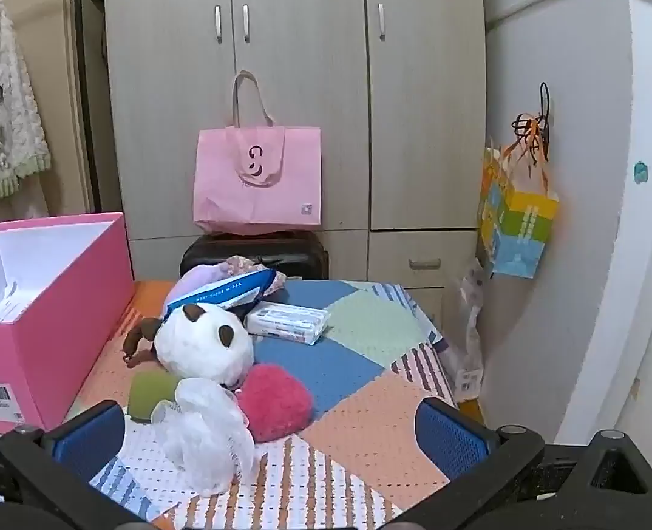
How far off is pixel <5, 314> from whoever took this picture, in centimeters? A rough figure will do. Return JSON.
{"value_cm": 48}
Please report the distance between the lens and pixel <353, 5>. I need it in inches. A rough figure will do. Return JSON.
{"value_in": 42}
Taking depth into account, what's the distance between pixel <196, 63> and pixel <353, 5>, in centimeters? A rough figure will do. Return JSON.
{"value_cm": 44}
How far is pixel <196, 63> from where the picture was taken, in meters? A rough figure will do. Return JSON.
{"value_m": 1.08}
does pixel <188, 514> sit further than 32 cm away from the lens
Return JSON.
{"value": false}
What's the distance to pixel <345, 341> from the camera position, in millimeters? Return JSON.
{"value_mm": 460}
